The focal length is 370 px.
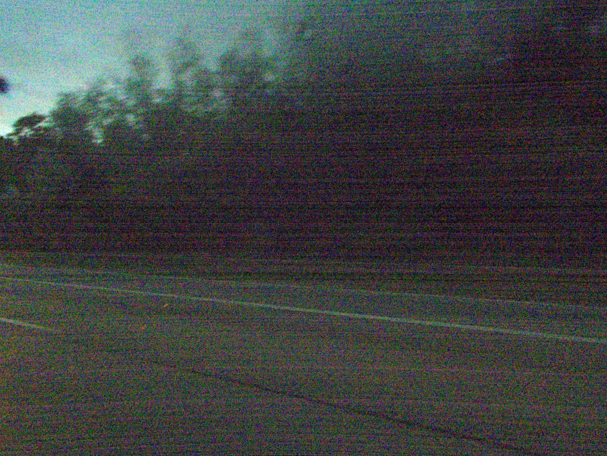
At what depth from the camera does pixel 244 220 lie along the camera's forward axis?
91.5 feet

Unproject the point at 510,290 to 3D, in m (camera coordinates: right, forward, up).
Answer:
(5.59, 10.41, -1.63)

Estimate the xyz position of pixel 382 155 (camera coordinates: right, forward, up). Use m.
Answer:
(5.13, 24.75, 4.54)

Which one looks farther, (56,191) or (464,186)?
(56,191)

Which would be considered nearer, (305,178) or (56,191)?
(305,178)

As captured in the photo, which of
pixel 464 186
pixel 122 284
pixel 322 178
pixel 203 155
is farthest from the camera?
pixel 203 155

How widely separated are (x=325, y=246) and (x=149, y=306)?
1769 cm

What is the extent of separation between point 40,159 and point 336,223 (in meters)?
37.2

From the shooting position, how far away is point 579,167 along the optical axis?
1838 centimetres

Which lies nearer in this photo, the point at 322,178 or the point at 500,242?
the point at 500,242

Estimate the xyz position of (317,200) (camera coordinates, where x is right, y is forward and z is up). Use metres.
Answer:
(0.82, 22.87, 1.61)

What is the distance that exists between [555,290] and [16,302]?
1372 cm

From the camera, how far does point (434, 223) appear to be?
22434mm

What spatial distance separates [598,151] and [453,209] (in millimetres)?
6692

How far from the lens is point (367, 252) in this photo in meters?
20.7

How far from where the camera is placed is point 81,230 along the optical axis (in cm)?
3644

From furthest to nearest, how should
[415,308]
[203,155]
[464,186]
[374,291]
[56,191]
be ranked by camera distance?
[56,191], [203,155], [464,186], [374,291], [415,308]

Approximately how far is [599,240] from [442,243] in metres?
6.83

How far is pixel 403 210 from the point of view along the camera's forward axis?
73.4ft

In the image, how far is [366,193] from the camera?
72.9 ft

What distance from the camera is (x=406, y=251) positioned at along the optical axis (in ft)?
72.4

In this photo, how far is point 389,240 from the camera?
65.6 feet

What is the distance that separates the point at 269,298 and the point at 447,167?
15521 millimetres
